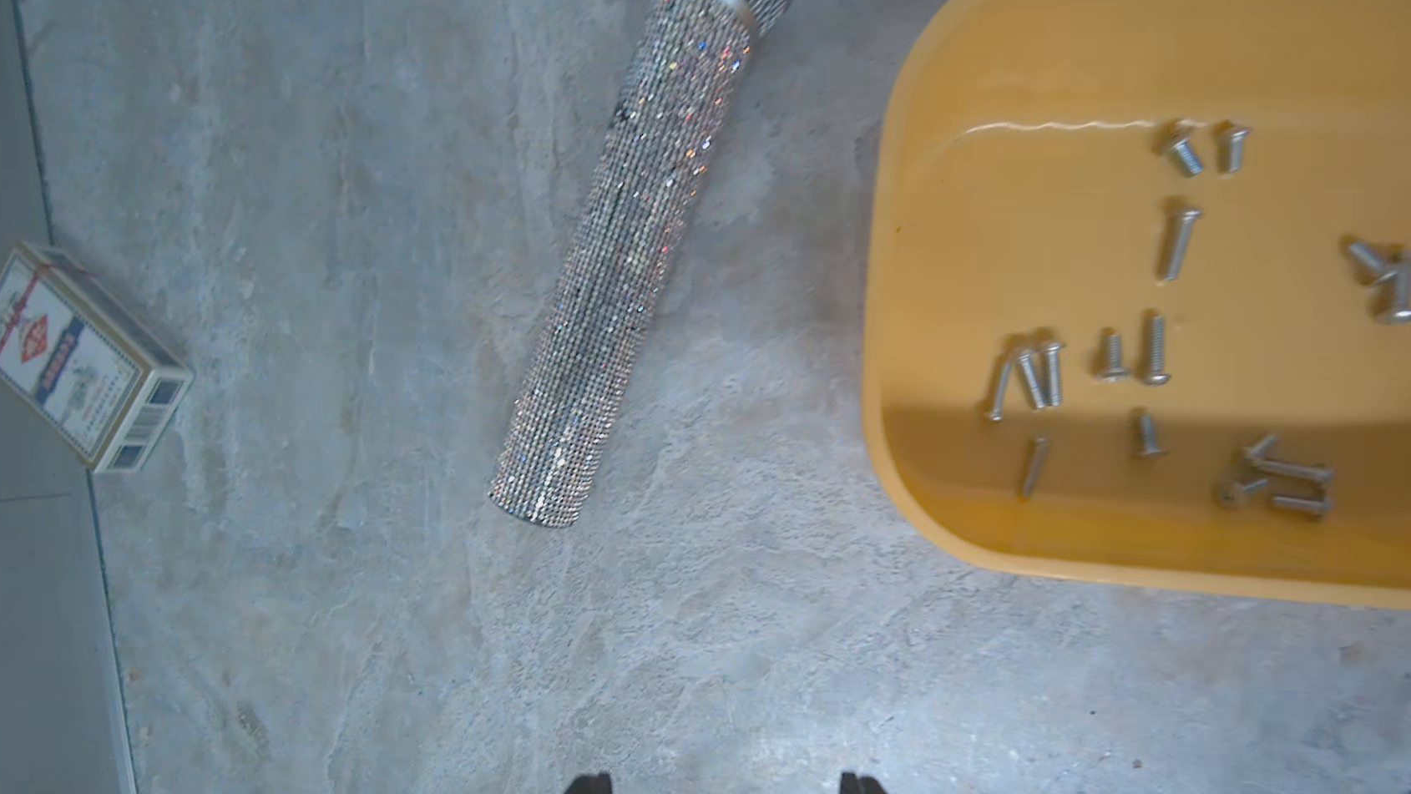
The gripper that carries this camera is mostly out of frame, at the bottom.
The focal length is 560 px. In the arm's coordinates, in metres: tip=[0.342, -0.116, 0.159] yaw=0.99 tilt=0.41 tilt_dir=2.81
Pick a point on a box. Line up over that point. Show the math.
Box: at (78, 357)
Spot straight below the gripper: (768, 570)
Gap right in the image: about -0.309 m
Gap up in the image: about 0.088 m
Image right, in the arm's axes = (cos(yaw), sin(yaw)) = (cos(0.99), sin(0.99)) = (0.549, 0.836)
Image up, in the arm's axes = (-sin(yaw), cos(yaw)) = (-0.836, 0.549)
Move = gap right * image right + gap up * image up = -0.309 * (0.549, 0.836) + 0.088 * (-0.836, 0.549) = (-0.243, -0.210) m
New position = tip + move = (0.342, -0.116) + (-0.243, -0.210) = (0.099, -0.326) m
Length of the move = sqrt((-0.243)^2 + (-0.210)^2) = 0.321 m
Lined up before the move (within 0.02 m)? 0.321 >= 0.02, so no
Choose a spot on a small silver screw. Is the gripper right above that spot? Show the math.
Small silver screw: at (1231, 138)
Spot straight below the gripper: (768, 570)
Gap right in the image: about 0.163 m
Gap up in the image: about 0.153 m
Image right, in the arm's axes = (cos(yaw), sin(yaw)) = (cos(0.99), sin(0.99)) = (0.549, 0.836)
Image up, in the arm's axes = (-sin(yaw), cos(yaw)) = (-0.836, 0.549)
Move = gap right * image right + gap up * image up = 0.163 * (0.549, 0.836) + 0.153 * (-0.836, 0.549) = (-0.038, 0.220) m
New position = tip + move = (0.342, -0.116) + (-0.038, 0.220) = (0.304, 0.104) m
Length of the move = sqrt((-0.038)^2 + 0.220^2) = 0.223 m
Lined up (within 0.02 m)? 0.223 >= 0.02, so no
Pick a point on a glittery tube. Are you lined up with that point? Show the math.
Glittery tube: at (685, 72)
Spot straight below the gripper: (768, 570)
Gap right in the image: about -0.027 m
Gap up in the image: about 0.170 m
Image right, in the arm's axes = (cos(yaw), sin(yaw)) = (cos(0.99), sin(0.99)) = (0.549, 0.836)
Image up, in the arm's axes = (-sin(yaw), cos(yaw)) = (-0.836, 0.549)
Move = gap right * image right + gap up * image up = -0.027 * (0.549, 0.836) + 0.170 * (-0.836, 0.549) = (-0.157, 0.071) m
New position = tip + move = (0.342, -0.116) + (-0.157, 0.071) = (0.185, -0.045) m
Length of the move = sqrt((-0.157)^2 + 0.071^2) = 0.172 m
Lined up (within 0.02 m)? 0.172 >= 0.02, so no
